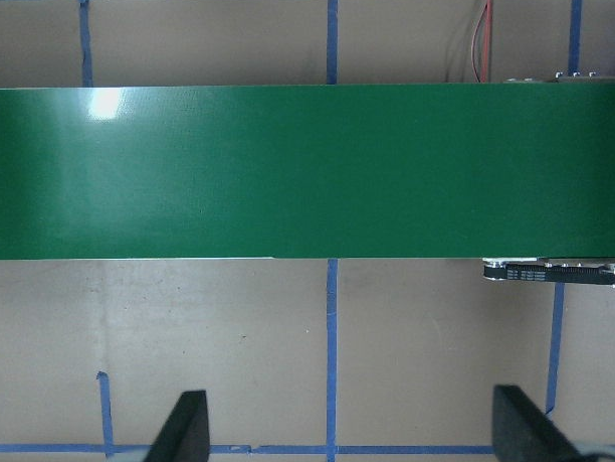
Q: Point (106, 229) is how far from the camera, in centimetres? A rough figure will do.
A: 41 cm
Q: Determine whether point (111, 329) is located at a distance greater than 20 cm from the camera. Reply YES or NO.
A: YES
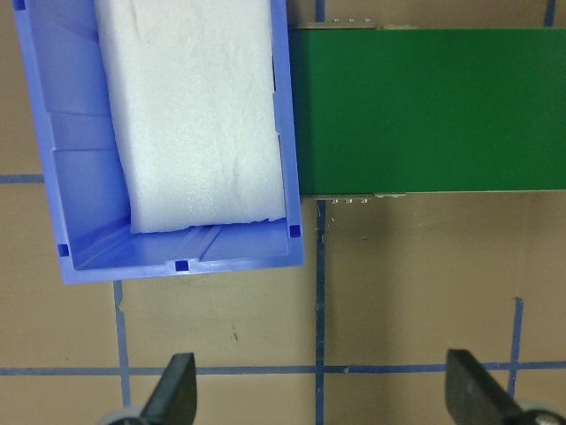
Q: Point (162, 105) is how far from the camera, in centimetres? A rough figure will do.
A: 41 cm
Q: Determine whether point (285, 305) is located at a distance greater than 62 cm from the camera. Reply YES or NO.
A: NO
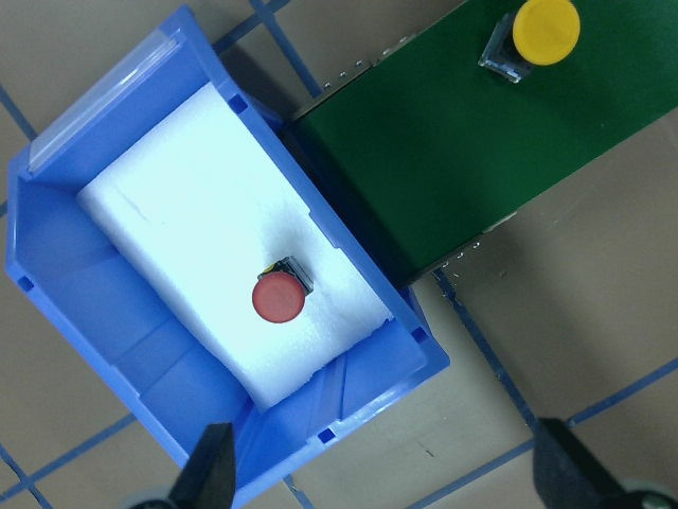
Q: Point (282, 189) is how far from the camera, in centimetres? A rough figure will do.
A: 41 cm
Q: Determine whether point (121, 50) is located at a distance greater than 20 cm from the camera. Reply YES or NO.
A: YES
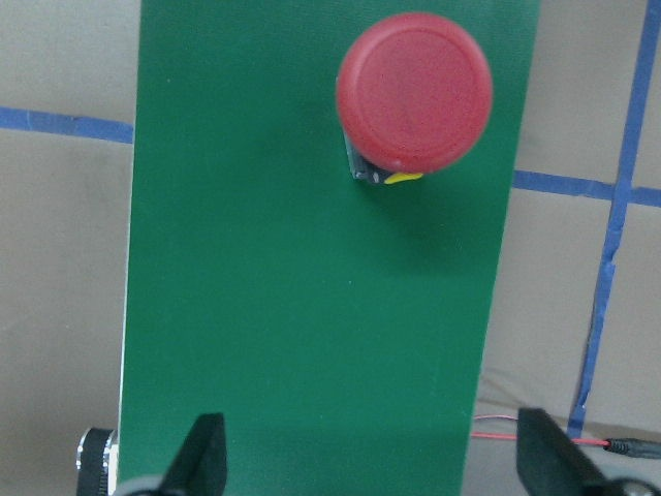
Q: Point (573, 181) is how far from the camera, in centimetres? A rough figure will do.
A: 27 cm
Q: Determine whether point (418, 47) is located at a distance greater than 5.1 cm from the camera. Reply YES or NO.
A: YES
